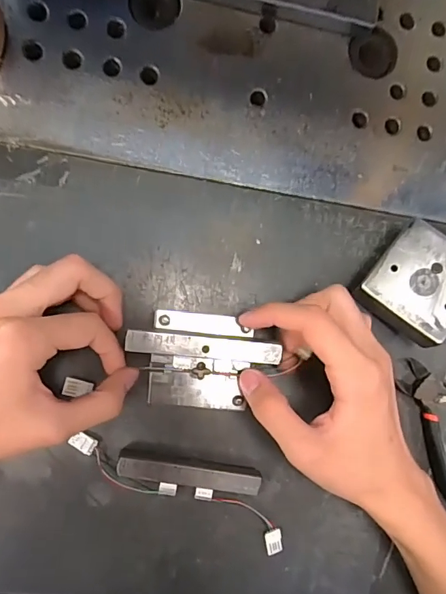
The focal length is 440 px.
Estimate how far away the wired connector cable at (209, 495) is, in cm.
31.2
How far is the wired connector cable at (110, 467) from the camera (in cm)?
29.9
